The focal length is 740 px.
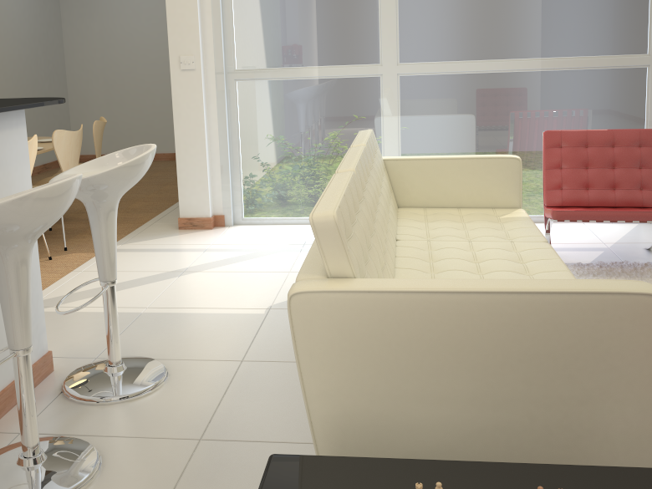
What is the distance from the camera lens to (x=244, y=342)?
3.64 meters

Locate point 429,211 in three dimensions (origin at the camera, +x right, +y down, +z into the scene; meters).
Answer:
(0.60, -0.19, 4.32)

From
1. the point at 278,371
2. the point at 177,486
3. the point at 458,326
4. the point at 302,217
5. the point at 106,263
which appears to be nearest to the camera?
the point at 458,326

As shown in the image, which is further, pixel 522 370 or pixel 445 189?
pixel 445 189

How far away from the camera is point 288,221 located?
6075 mm

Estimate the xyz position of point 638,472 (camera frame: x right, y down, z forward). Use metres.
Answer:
(0.69, 0.50, 1.71)

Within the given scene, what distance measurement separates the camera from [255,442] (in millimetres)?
2719

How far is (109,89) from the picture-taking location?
10074 mm

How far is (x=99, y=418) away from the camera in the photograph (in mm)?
2925

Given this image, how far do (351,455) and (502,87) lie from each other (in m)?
4.16

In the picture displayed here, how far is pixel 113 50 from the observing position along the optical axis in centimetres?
993

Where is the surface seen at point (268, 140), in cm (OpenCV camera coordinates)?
(-46, -84, 593)

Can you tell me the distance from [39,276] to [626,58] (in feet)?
14.5

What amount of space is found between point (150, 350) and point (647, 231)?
12.4 ft

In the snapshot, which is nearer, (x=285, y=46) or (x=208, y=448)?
(x=208, y=448)

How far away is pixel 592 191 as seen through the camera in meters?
4.81

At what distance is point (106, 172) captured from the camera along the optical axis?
111 inches

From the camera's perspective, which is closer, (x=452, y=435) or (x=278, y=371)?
(x=452, y=435)

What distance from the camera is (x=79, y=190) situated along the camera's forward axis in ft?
9.37

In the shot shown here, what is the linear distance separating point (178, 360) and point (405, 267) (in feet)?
3.72

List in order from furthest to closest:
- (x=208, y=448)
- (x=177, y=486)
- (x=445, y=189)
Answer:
(x=445, y=189), (x=208, y=448), (x=177, y=486)

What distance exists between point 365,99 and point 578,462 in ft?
13.5

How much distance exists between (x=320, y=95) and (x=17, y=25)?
16.4 feet
